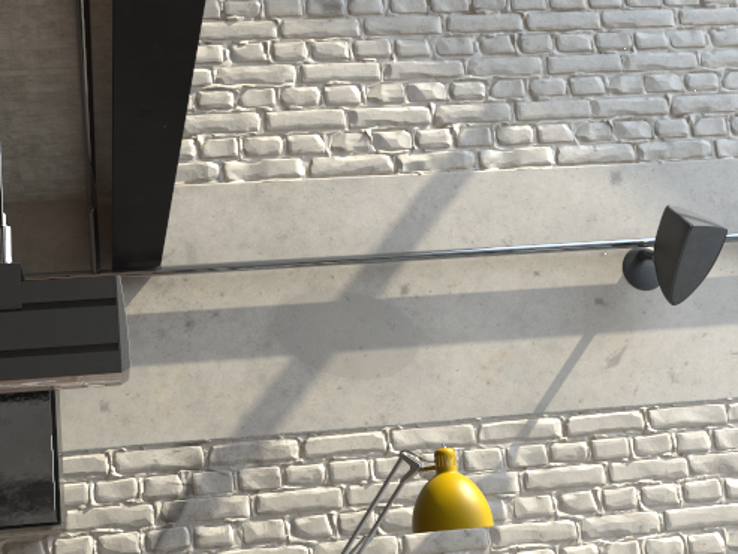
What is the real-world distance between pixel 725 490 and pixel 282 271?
1.53m

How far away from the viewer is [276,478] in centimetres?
390

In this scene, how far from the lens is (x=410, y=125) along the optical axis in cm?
422

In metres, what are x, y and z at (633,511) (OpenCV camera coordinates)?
(0.80, 0.71, 4.09)

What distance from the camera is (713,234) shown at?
4001 millimetres

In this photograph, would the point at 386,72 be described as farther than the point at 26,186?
Yes

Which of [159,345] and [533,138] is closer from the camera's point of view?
[159,345]

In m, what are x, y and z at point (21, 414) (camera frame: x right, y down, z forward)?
(-0.90, 0.36, 3.43)

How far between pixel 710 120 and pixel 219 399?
186cm

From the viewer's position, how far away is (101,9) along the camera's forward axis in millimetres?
2610

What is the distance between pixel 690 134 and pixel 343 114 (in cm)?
116

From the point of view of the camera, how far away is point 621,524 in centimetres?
407

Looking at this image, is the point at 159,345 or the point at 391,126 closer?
the point at 159,345

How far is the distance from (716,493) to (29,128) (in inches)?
92.3

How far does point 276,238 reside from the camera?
405cm

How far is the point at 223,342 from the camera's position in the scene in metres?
3.95

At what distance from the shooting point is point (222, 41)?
13.6 ft

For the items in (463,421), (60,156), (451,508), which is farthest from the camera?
(463,421)

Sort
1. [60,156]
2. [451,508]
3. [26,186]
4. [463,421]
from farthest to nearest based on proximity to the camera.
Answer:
[463,421] → [26,186] → [60,156] → [451,508]

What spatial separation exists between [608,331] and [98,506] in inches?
65.0

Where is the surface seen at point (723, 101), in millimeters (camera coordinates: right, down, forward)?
(1176, -585, 4435)

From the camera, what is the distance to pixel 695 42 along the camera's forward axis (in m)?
4.46

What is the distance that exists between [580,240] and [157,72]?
84.9 inches
